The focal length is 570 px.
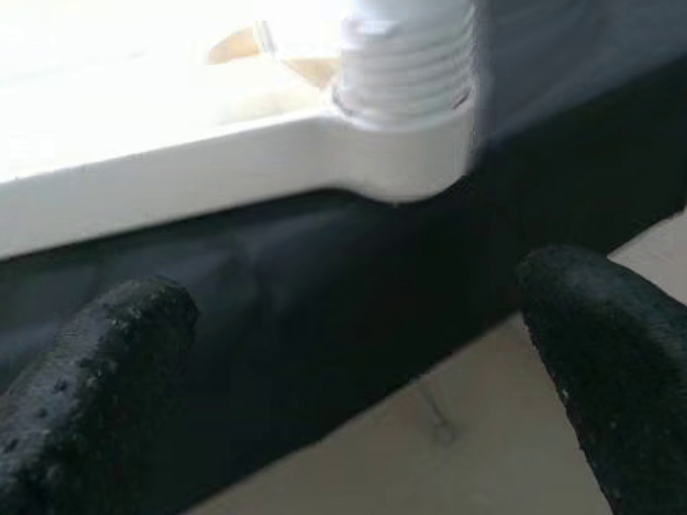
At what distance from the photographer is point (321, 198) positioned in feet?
0.753

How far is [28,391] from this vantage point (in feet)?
0.205

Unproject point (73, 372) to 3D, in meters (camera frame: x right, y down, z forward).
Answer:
(-0.032, 0.013, 0.065)

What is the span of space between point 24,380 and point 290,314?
163mm

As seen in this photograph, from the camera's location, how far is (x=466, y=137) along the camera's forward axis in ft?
0.688

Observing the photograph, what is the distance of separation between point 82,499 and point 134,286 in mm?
34

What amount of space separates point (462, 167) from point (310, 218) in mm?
63

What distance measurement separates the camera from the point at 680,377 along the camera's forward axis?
0.065 m

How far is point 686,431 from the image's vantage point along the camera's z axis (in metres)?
0.064

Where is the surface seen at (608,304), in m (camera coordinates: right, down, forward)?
(0.036, 0.006, 0.078)

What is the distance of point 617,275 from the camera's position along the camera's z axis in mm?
82

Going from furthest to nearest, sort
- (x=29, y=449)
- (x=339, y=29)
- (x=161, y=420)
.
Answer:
(x=339, y=29)
(x=161, y=420)
(x=29, y=449)

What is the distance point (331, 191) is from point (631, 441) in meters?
0.171

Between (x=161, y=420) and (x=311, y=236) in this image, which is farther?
(x=311, y=236)

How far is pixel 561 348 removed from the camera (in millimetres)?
88

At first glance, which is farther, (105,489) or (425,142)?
(425,142)

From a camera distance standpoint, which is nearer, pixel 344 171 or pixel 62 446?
pixel 62 446

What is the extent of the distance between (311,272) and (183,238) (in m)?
0.053

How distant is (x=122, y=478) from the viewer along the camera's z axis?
0.068 meters

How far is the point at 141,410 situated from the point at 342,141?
0.494 feet

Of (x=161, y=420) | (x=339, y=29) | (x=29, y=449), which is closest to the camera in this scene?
(x=29, y=449)

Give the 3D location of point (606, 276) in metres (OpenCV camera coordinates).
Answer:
(0.038, 0.003, 0.083)

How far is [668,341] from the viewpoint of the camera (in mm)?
69
